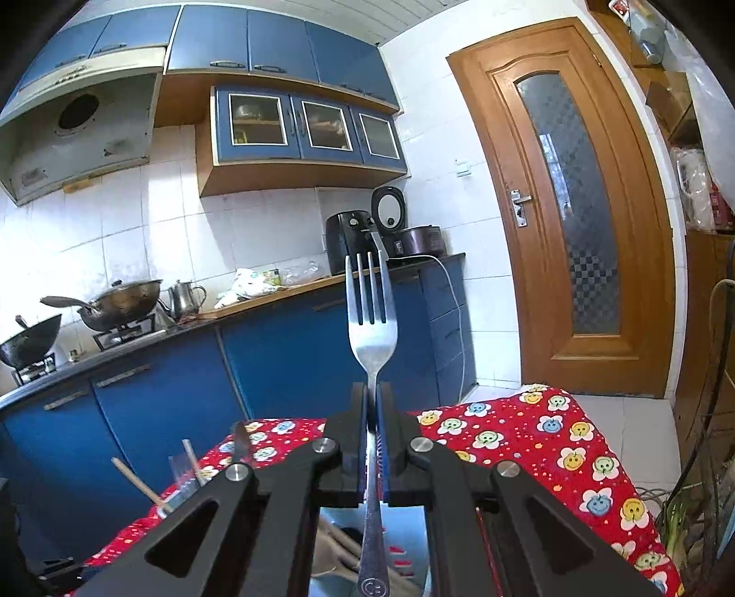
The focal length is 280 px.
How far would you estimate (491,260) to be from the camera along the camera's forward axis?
133.6 cm

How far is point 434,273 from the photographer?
4.171ft

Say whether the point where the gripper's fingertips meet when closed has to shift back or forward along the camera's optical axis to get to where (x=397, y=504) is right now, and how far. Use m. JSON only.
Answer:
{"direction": "back", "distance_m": 0.063}

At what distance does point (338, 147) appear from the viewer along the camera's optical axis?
45.15 inches

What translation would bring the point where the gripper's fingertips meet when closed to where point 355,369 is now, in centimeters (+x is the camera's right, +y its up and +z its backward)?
(-4.6, -13.6, -82.3)

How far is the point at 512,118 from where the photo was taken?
0.965 meters

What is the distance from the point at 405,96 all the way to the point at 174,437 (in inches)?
77.41

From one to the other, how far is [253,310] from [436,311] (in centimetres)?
84.4

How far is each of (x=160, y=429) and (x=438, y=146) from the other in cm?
172.3

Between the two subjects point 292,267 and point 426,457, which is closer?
point 426,457

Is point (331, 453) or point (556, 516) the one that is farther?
point (331, 453)

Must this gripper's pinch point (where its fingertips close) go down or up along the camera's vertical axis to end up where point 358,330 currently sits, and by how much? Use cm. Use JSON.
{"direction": "up", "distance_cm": 3.1}

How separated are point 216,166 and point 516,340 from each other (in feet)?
5.205

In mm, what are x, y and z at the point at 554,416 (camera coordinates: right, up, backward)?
(248, -131, -300)

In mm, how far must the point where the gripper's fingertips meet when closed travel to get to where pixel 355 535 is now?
107

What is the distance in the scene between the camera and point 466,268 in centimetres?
145.3

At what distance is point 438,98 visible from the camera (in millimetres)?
1191

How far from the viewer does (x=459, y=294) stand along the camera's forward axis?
4.677 feet

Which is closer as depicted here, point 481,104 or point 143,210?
point 143,210

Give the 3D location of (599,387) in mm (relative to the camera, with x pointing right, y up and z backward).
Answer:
(1142, -340, -1014)

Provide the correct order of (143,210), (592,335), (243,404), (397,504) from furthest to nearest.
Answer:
(592,335), (143,210), (243,404), (397,504)

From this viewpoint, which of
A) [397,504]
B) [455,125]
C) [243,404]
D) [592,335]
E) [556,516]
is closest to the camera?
[556,516]

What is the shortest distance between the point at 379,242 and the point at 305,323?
21.16 inches

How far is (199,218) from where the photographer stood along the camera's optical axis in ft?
3.349

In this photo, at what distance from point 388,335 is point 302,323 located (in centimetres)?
70.5

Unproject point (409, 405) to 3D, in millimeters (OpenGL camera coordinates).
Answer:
(178, -371, -1164)

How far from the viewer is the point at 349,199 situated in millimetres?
1569
